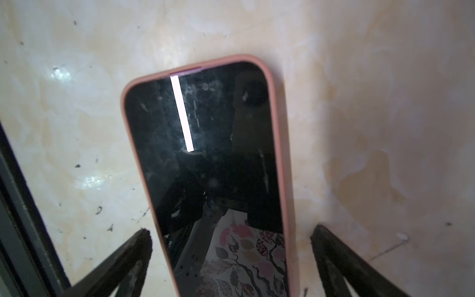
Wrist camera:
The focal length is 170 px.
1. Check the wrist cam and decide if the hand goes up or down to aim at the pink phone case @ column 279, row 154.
The gripper should go up.
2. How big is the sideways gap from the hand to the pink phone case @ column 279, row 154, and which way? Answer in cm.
Probably 2.4 cm right.
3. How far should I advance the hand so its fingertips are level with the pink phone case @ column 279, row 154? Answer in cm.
0.6 cm more.
